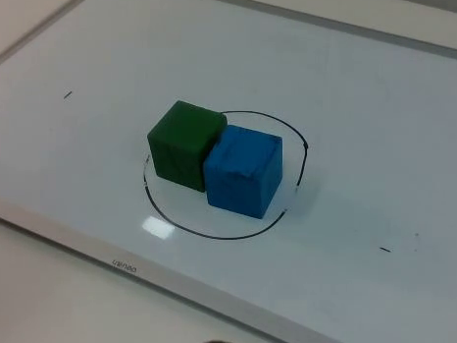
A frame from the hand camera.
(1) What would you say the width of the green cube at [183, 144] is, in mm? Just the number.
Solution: 53
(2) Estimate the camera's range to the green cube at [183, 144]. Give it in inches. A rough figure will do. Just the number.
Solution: 19
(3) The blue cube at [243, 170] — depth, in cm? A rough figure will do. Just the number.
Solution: 45
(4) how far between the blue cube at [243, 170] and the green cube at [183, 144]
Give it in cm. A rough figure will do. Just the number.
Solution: 6
